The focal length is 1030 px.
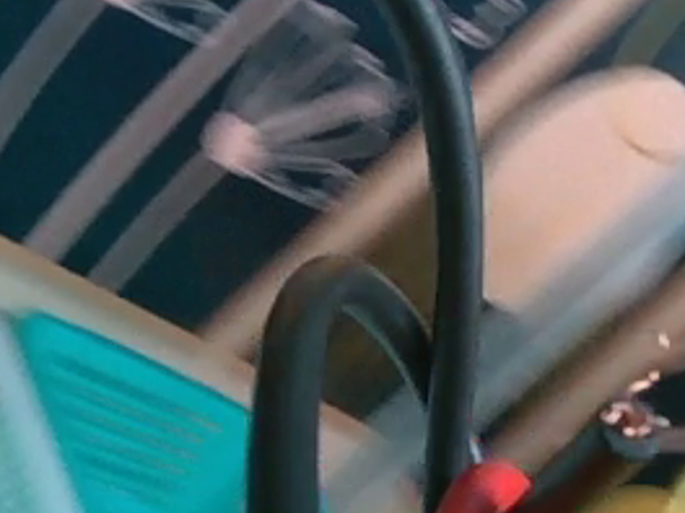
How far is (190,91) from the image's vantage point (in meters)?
0.630

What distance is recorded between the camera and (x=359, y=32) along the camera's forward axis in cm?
65.7

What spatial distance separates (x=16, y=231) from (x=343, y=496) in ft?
1.522

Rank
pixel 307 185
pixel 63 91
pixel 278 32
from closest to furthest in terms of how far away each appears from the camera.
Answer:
pixel 63 91, pixel 278 32, pixel 307 185

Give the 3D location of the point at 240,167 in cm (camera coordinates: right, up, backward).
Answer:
(-6.7, 5.9, -68.7)

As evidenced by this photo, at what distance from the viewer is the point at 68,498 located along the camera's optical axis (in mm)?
494

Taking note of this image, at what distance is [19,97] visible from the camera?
581 millimetres

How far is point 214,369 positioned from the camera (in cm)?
81.0

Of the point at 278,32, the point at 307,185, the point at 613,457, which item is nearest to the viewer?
the point at 613,457

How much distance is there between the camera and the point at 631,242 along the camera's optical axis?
920 millimetres

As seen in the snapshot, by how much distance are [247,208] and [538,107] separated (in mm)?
239

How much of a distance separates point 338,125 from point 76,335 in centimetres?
22.1

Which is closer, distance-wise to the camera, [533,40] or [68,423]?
[68,423]

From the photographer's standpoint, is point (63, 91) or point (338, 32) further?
point (338, 32)

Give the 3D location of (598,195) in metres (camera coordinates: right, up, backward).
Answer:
(0.224, 0.053, -0.889)

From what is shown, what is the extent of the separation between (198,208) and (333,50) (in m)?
0.139

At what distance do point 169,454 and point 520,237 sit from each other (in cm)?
34.8

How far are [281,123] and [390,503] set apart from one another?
0.437 m

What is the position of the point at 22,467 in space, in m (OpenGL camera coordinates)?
(-0.154, -0.102, -0.504)

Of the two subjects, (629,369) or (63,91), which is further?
(629,369)

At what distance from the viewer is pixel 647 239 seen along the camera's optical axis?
0.914 meters

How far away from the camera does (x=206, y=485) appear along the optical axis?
762 mm

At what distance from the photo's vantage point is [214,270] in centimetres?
73.9
